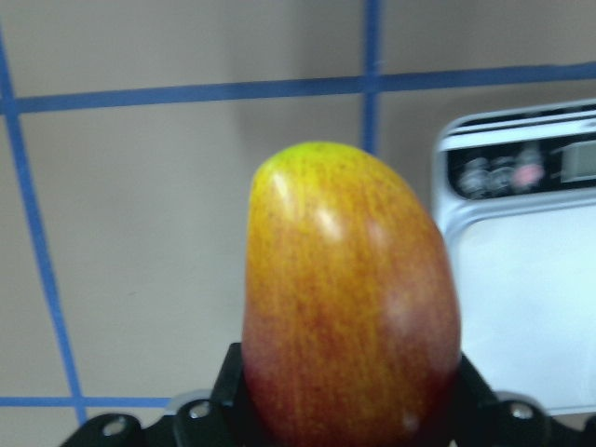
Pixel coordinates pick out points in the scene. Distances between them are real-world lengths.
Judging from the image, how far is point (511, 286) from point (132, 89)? Roughly 26.5 centimeters.
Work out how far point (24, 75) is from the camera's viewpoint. Estimated at 27.3 centimeters.
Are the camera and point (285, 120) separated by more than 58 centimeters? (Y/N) N.
